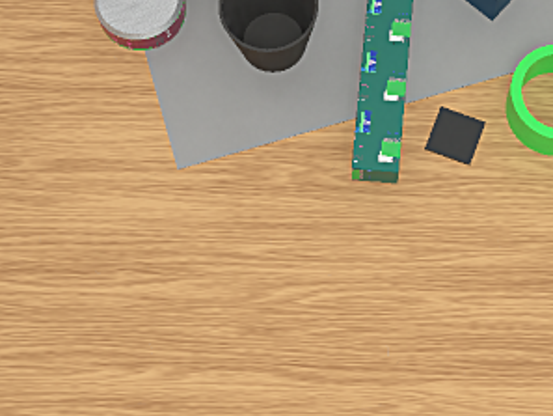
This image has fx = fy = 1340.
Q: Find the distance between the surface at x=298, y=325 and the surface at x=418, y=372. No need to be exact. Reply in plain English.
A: I'd say 0.1 m.
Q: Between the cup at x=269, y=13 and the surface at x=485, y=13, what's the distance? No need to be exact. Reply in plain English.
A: It comes to 0.2 m.
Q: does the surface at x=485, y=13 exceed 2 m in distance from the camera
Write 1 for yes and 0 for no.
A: 0
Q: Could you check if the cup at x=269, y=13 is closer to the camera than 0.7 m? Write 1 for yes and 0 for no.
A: 0
